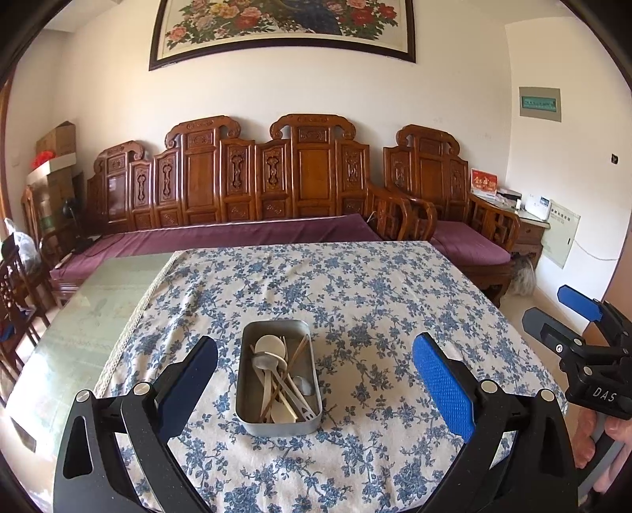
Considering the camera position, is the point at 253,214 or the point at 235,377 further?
the point at 253,214

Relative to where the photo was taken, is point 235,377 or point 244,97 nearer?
point 235,377

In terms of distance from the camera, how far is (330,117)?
50.21 inches

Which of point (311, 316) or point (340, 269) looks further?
point (340, 269)

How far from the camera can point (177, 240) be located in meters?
1.18

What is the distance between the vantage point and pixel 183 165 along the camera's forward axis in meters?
1.27

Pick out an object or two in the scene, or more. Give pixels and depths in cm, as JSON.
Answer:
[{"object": "blue-flowered tablecloth", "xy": [356, 283], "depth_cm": 65.5}, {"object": "utensils", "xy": [279, 379], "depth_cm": 37.4}, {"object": "metal tin", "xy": [277, 429], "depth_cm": 27.9}]

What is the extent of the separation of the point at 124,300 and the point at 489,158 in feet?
7.94

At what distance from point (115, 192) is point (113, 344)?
1.47 m

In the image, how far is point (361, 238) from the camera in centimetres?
118.3

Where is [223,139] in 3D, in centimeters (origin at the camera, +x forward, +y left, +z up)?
(126.0, 56.2, 79.0)

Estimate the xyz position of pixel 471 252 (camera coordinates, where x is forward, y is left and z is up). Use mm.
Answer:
(1055, -795, 81)

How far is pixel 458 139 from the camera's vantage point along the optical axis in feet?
4.61

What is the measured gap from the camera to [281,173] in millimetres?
1373

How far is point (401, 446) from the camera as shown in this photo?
27.7cm

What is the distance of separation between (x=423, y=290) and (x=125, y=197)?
1.84 m

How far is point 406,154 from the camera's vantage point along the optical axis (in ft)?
4.60

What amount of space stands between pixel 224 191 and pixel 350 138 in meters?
0.84
